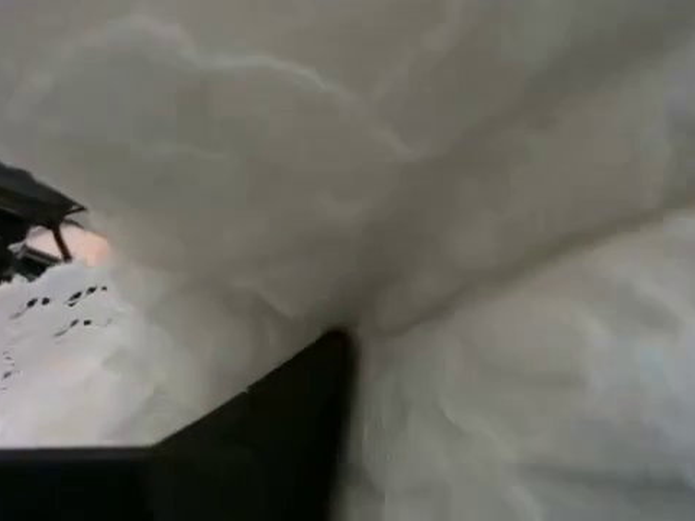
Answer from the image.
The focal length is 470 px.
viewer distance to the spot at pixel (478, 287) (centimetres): 7.7
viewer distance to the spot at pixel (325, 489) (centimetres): 8.7
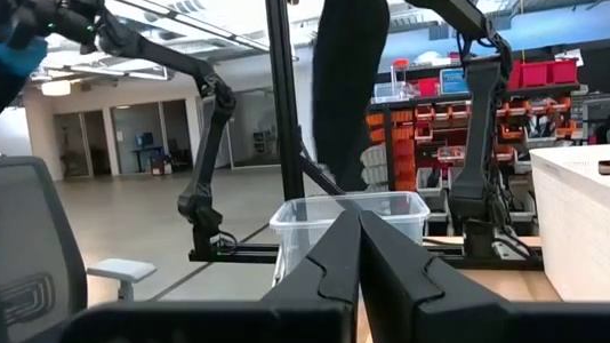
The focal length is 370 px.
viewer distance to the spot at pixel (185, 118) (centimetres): 556.9
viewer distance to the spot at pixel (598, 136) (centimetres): 191.4
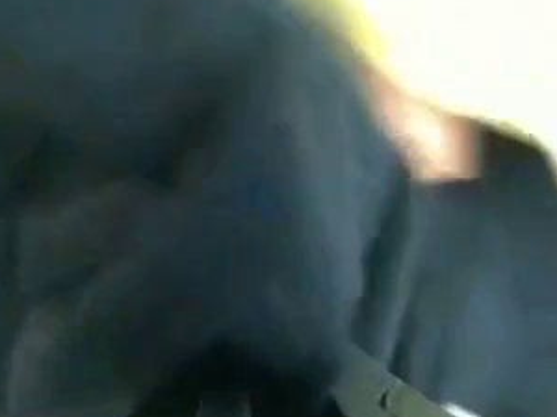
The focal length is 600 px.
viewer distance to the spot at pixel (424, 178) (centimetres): 20.8
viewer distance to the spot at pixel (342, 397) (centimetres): 7.1
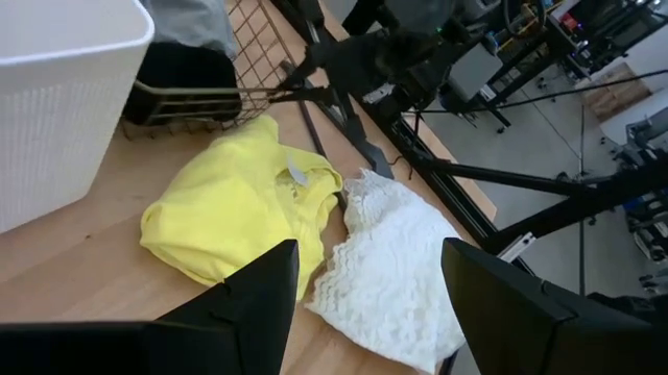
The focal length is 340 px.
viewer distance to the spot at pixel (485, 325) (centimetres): 8.1
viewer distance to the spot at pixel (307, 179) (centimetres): 45.5
